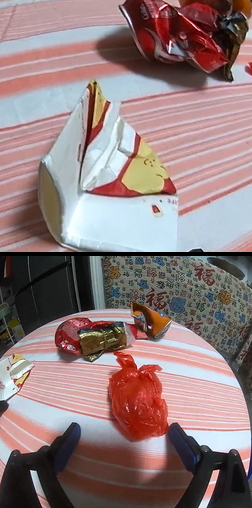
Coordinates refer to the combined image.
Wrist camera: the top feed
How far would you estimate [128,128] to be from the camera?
0.149 meters

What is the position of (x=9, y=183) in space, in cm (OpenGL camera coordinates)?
(-5.7, -2.8, -12.0)

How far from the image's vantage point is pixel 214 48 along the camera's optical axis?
0.177 metres

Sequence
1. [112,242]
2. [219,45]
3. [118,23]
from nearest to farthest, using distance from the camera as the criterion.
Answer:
[112,242] → [219,45] → [118,23]

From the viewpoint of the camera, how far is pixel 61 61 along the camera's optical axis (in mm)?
197

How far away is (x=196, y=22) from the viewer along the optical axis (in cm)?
20.4

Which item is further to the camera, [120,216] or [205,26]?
[205,26]

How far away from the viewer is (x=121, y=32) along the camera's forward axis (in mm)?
246

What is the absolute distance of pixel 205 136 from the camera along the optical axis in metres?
0.169

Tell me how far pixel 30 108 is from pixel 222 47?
0.155 meters

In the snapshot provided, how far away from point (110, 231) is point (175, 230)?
31 mm

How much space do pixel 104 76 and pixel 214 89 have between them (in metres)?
0.090

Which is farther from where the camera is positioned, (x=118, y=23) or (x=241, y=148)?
(x=118, y=23)

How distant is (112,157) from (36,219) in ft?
0.159

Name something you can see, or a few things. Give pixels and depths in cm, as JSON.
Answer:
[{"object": "crushed paper carton", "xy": [107, 188], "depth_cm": 12.2}]

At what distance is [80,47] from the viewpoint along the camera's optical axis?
215mm

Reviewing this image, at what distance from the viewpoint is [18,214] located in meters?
0.110

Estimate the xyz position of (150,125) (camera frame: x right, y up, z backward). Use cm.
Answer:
(1.5, 0.0, -16.5)
